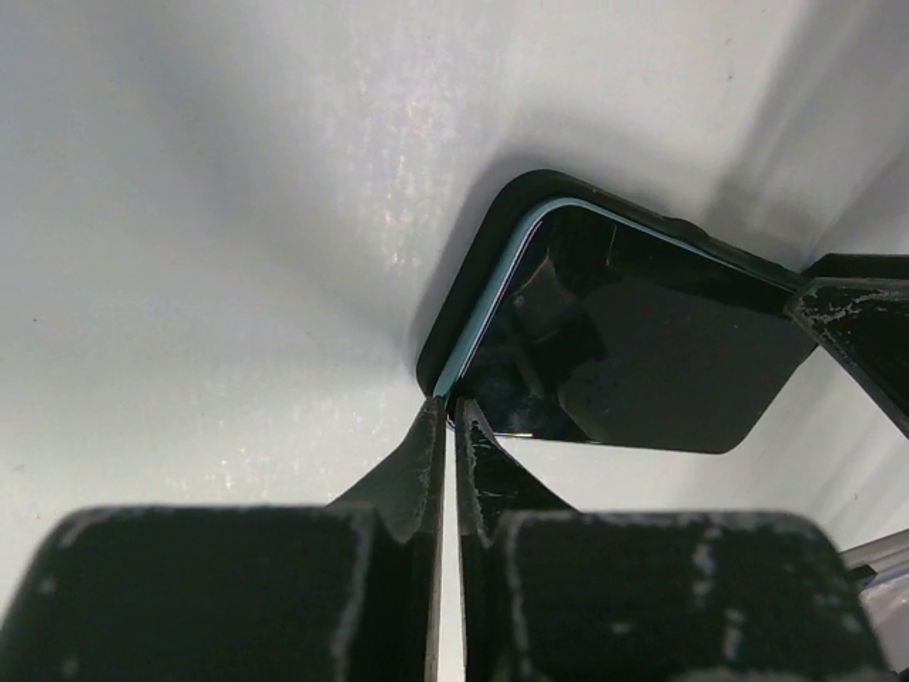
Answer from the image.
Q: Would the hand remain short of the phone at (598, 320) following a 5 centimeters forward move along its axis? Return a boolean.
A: False
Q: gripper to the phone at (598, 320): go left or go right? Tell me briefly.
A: Right, no doubt.
